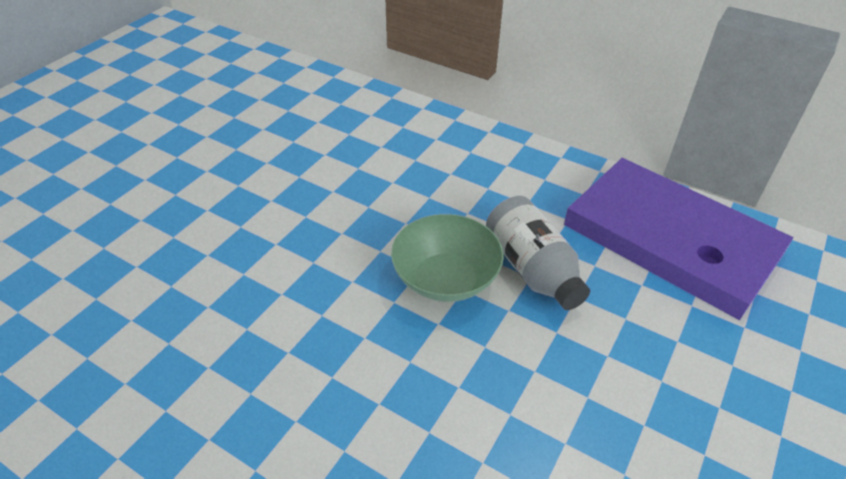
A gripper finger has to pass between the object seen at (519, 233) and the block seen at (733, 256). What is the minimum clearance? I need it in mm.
37
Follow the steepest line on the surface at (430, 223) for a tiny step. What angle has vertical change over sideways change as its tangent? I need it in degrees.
70
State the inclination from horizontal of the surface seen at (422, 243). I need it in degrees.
51
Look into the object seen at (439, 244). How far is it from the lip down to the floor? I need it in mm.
34
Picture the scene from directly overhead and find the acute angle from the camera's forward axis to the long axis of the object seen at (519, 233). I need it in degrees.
26
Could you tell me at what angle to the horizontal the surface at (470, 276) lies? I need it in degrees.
1
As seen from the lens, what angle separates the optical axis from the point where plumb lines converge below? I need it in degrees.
45
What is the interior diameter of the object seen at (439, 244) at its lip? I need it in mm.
102
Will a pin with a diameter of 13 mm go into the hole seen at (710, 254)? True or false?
true
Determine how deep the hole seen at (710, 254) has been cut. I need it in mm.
14
